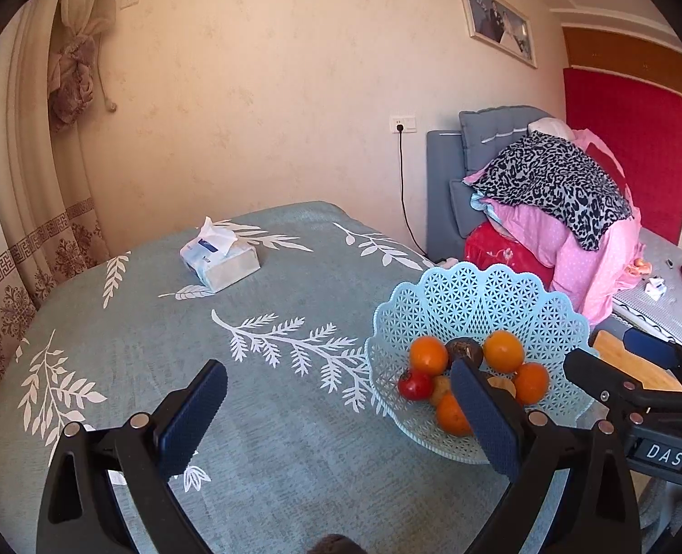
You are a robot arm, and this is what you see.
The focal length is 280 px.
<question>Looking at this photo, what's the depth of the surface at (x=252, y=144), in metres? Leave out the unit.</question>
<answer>1.057</answer>
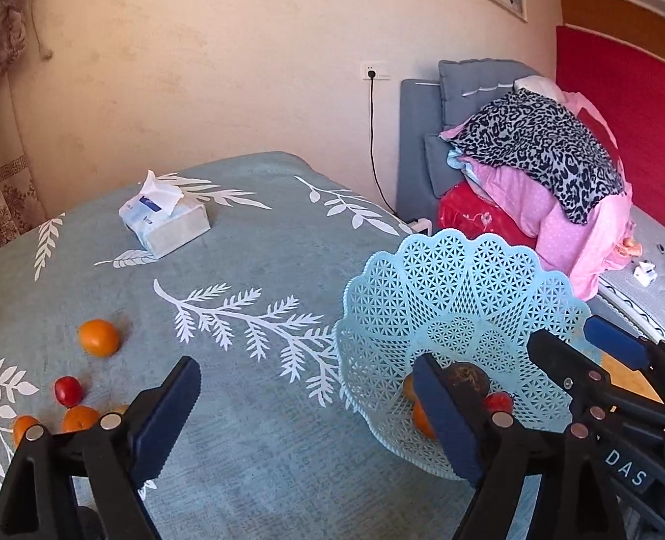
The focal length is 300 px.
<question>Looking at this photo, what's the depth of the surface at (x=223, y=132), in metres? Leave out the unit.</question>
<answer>1.044</answer>
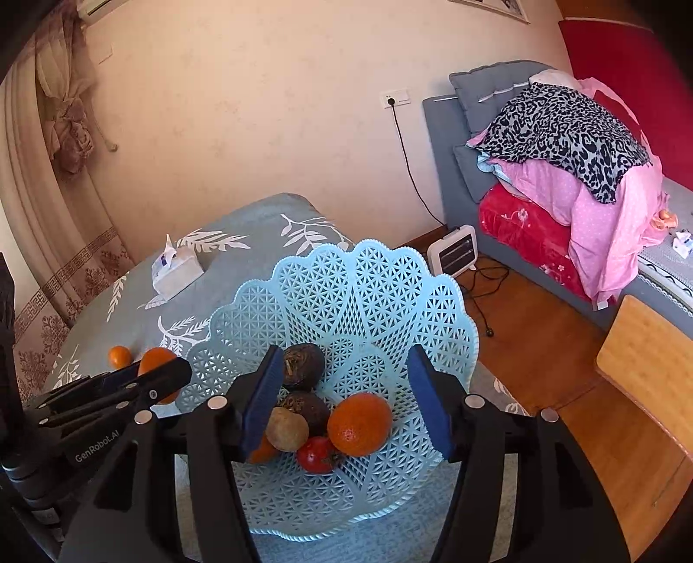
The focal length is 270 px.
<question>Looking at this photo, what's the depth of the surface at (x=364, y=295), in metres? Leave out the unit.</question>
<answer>0.221</answer>
